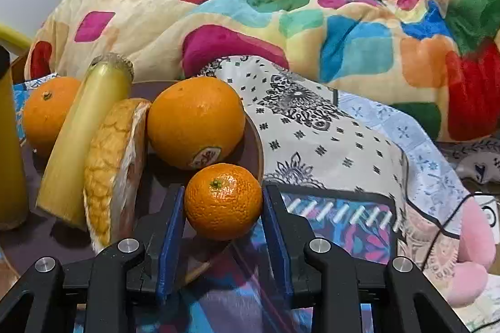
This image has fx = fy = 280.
> The dark round plate @ <259, 150> or the small mandarin @ <222, 210>, farther from camera? Answer in a sentence.
The farther one is the dark round plate.
> Any idea how far the dark round plate @ <259, 150> is from the bumpy rind wedge @ <113, 169>? Measure in inches. Tell me briefly.
roughly 3.5 inches
> What's the small mandarin @ <222, 210>'s width? Measure in inches. Tell me briefly.
Roughly 1.3 inches.
